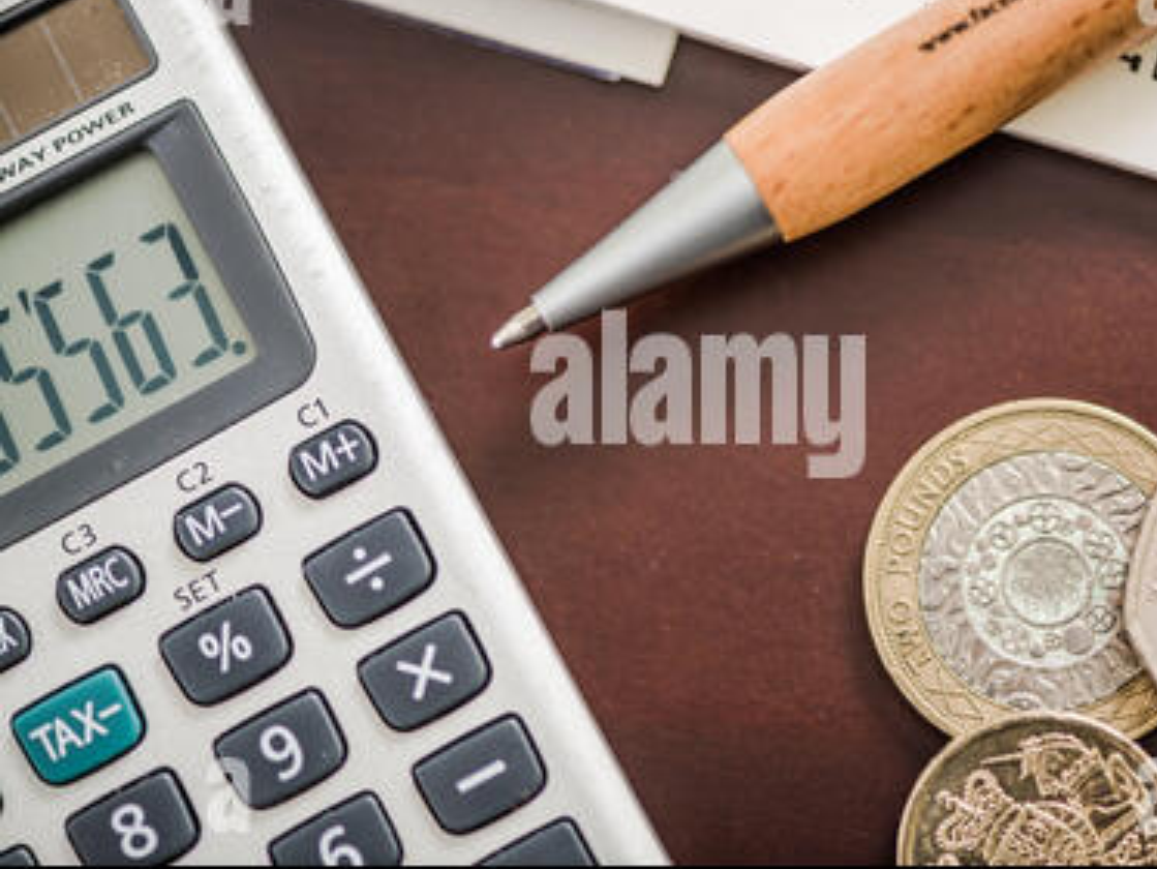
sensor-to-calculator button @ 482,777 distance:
6.7 inches.
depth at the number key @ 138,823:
6.8 inches.
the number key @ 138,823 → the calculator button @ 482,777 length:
1.1 inches.
